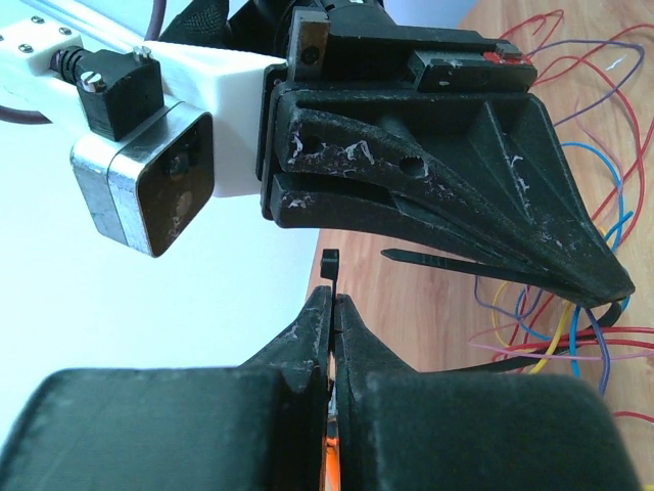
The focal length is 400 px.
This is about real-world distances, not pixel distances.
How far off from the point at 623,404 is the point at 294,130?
21.1 cm

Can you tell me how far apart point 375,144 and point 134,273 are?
57.3 cm

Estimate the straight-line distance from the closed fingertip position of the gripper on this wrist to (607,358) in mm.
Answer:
164

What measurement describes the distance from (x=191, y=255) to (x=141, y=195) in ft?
1.859

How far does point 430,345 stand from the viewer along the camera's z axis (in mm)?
350

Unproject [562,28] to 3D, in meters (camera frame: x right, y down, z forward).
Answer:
(0.205, -0.197, 0.352)

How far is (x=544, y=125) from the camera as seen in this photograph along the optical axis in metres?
0.146

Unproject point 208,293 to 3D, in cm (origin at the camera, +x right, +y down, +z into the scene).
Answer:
(-19.9, 7.0, 63.9)

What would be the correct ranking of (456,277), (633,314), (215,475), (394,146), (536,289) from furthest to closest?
1. (456,277)
2. (536,289)
3. (633,314)
4. (394,146)
5. (215,475)

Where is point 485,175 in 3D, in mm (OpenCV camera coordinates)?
(54, -26, 140)

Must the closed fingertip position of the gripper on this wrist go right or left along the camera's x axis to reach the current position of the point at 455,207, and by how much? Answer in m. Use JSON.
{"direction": "right", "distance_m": 0.040}

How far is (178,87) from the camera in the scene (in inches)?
4.95

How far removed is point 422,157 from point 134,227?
92mm

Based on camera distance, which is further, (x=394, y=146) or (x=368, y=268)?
(x=368, y=268)

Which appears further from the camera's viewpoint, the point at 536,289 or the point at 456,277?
the point at 456,277

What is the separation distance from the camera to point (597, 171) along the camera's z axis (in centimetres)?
26.5

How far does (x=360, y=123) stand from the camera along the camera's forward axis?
120 mm

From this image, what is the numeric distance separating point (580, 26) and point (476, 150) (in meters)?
0.285

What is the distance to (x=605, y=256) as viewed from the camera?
130mm

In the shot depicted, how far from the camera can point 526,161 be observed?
0.149m

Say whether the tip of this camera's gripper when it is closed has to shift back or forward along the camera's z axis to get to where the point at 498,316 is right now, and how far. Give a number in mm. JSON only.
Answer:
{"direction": "forward", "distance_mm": 144}

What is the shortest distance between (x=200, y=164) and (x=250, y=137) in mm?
20

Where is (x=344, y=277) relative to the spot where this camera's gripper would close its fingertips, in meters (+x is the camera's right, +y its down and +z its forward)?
(0.017, 0.022, 0.424)

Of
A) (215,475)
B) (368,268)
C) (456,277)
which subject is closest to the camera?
(215,475)

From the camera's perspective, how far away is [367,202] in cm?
13.9

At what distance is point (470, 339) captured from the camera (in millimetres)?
310

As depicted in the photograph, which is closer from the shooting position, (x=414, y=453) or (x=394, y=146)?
(x=414, y=453)
